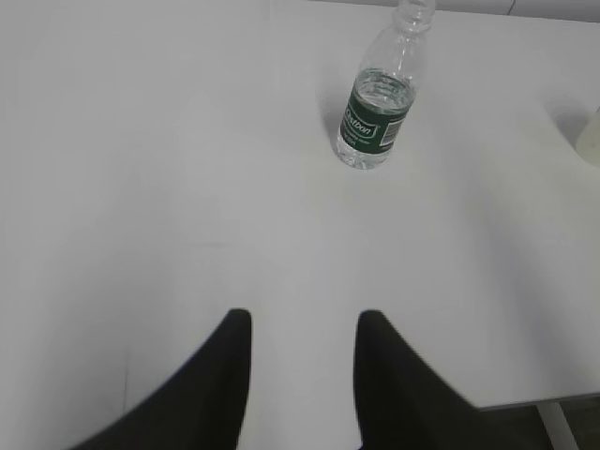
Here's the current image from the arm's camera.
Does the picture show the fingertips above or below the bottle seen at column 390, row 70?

In the picture, the fingertips are below the bottle seen at column 390, row 70.

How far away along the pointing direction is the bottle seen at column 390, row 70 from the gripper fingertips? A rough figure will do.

314 mm ahead.

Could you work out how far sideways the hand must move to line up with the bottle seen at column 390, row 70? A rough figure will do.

Best guess: 73 mm to the right.

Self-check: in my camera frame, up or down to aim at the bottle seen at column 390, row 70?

In the picture, up.

